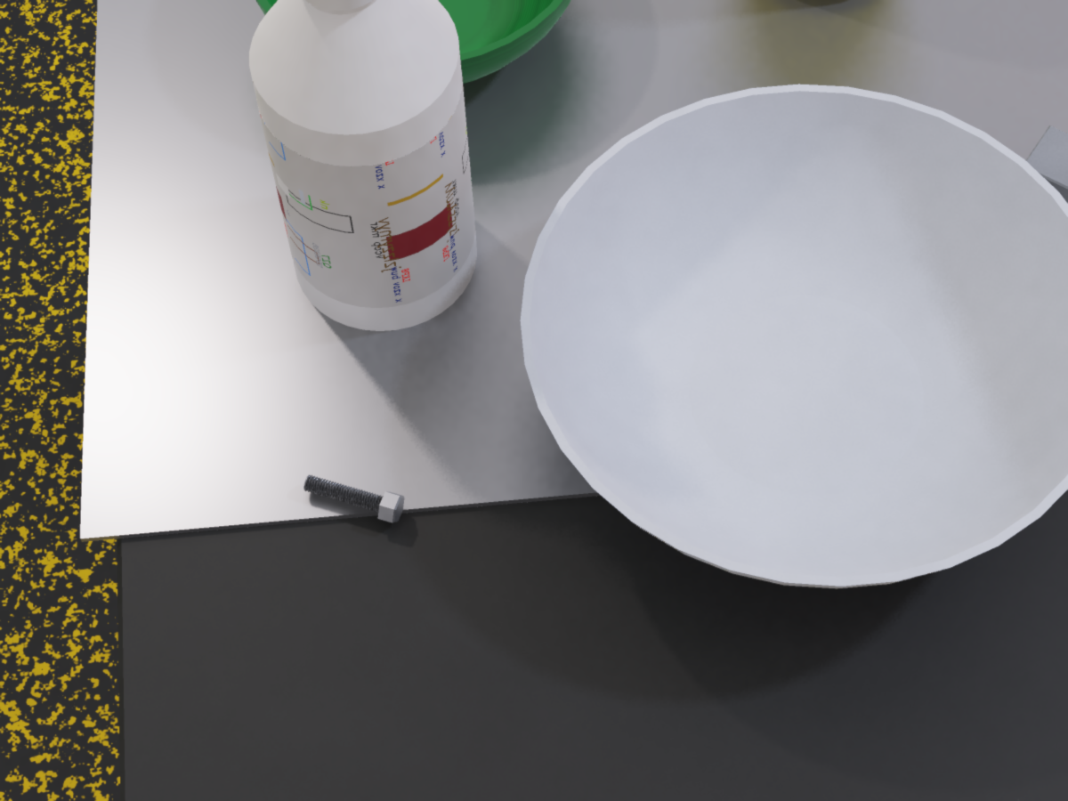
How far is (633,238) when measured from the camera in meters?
0.715

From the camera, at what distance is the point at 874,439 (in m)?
0.694

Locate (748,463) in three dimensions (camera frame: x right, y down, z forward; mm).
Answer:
(73, 21, 691)

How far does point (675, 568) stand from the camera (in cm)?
67.8

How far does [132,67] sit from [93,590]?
38.99 inches

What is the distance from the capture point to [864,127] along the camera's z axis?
0.717m

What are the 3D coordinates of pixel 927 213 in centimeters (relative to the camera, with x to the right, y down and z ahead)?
(13.9, -6.6, 71.9)

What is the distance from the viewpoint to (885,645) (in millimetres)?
662

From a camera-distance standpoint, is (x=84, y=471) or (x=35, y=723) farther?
(x=35, y=723)

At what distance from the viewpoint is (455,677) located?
66.0 cm

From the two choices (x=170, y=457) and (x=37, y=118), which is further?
(x=37, y=118)

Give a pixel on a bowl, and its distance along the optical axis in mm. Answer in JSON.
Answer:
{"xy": [808, 335], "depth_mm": 716}

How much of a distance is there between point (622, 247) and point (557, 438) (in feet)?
0.321

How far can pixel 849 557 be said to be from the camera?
25.79 inches

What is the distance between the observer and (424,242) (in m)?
0.690

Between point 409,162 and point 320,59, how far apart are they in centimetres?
4.8

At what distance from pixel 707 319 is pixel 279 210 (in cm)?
16.5
